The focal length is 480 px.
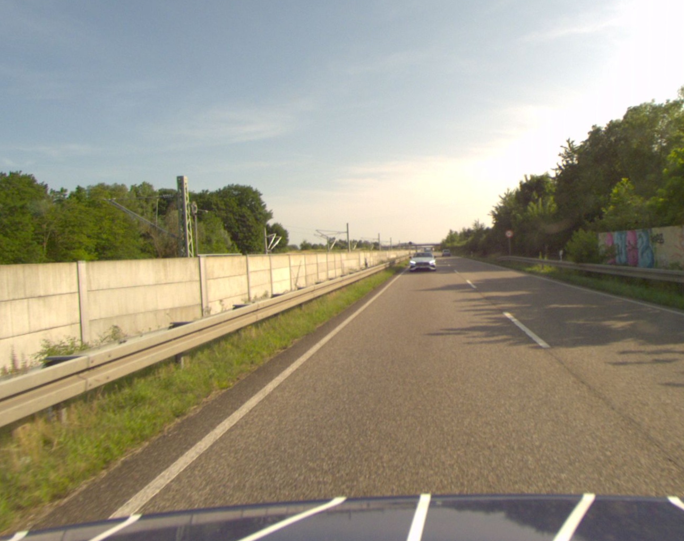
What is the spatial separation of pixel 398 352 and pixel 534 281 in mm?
12877

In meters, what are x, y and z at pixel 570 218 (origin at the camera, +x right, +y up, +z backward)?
(16.62, 3.75, -32.38)

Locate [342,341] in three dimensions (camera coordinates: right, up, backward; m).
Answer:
(0.12, -1.32, -9.24)

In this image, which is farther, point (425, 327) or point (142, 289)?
point (142, 289)

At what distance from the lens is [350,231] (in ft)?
243

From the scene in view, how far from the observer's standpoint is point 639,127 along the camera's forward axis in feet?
113

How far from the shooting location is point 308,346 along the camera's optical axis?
8969mm

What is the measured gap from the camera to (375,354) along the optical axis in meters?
7.94

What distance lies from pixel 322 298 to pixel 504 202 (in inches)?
2187

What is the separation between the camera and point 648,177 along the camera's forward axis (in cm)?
4036

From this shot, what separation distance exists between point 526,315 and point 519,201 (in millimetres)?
44914

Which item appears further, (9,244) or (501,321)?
(9,244)

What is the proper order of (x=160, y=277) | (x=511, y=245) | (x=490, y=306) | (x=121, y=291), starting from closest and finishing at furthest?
1. (x=490, y=306)
2. (x=121, y=291)
3. (x=160, y=277)
4. (x=511, y=245)

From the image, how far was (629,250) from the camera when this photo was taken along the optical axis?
19289 millimetres

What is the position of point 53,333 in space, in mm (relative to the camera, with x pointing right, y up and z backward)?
(-8529, -1892, -16778)

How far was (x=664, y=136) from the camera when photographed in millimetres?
34162

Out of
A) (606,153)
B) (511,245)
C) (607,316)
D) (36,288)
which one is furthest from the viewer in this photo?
(511,245)

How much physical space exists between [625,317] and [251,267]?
26.5m

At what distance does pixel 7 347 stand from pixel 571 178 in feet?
119

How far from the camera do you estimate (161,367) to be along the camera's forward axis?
564 cm

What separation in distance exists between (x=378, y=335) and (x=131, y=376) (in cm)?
529

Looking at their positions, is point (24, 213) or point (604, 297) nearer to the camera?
point (604, 297)

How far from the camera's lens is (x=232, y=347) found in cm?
821
